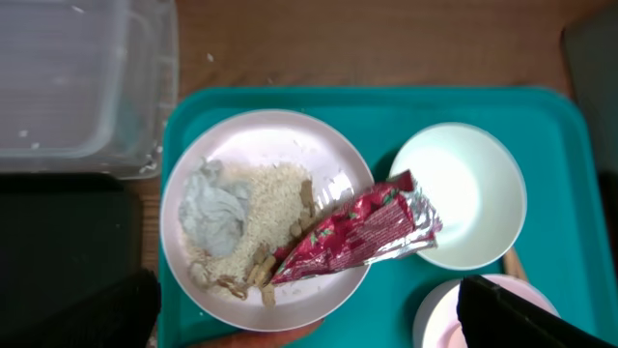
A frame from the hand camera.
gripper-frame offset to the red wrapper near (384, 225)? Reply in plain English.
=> In gripper coordinates, the offset from the fingertips to the red wrapper near (384, 225) is 4.9 cm to the right, 4.8 cm down and 10.0 cm forward.
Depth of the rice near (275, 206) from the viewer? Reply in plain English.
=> The rice near (275, 206) has a depth from the camera of 27.7 cm.
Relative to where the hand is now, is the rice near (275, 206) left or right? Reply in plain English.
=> Aligning the TCP with the rice near (275, 206) requires a shift to the left.
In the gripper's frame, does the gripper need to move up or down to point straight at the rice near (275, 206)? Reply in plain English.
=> To aim directly at the rice near (275, 206), the end effector must shift, in its own frame, down.
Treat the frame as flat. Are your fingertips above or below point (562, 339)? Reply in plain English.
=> In the frame, the fingertips are above point (562, 339).
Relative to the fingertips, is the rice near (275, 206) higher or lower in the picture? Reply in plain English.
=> In the picture, the rice near (275, 206) appears higher than the fingertips.
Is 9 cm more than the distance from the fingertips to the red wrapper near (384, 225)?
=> no
